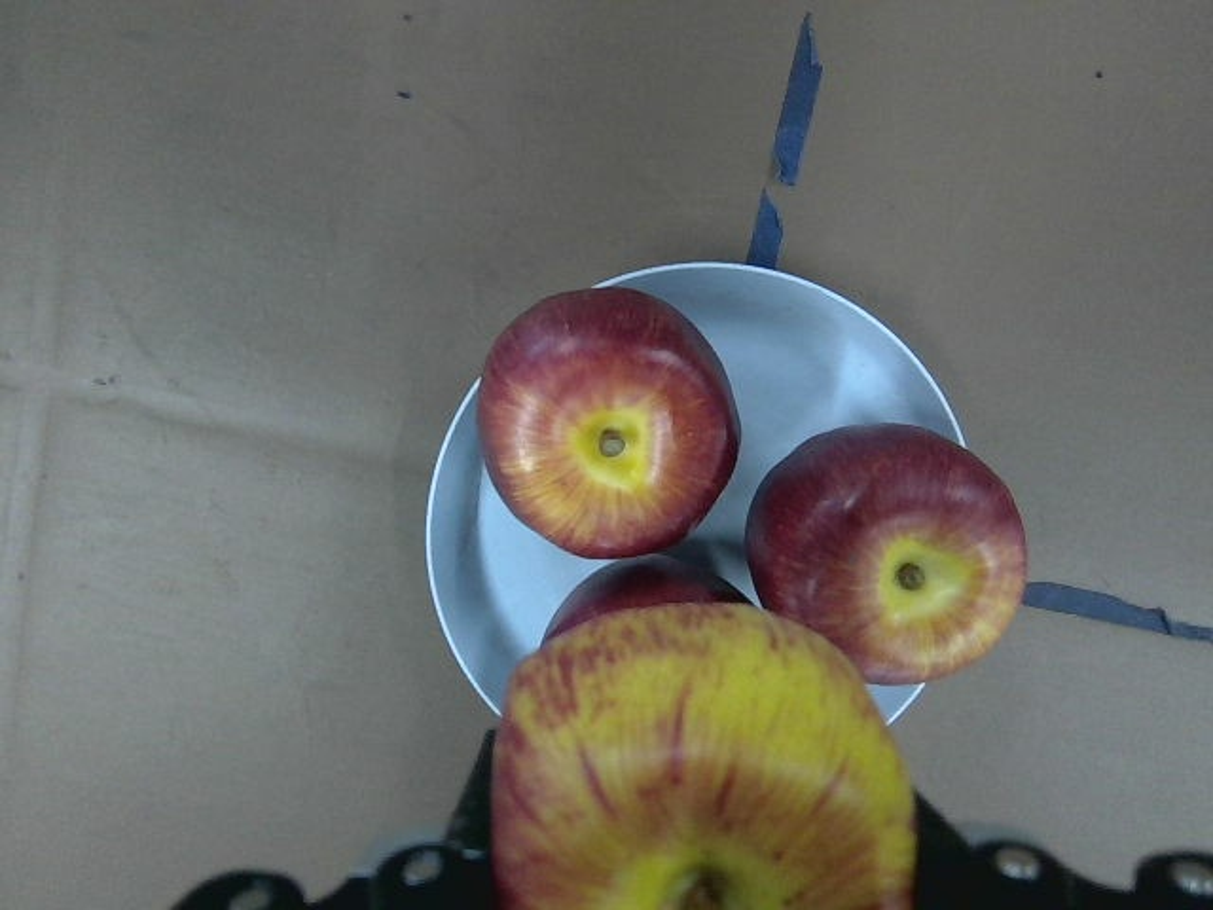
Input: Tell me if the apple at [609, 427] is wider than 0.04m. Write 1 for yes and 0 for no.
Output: 1
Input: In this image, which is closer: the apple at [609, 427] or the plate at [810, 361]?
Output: The apple
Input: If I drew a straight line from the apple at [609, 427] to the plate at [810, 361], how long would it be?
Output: 0.10m
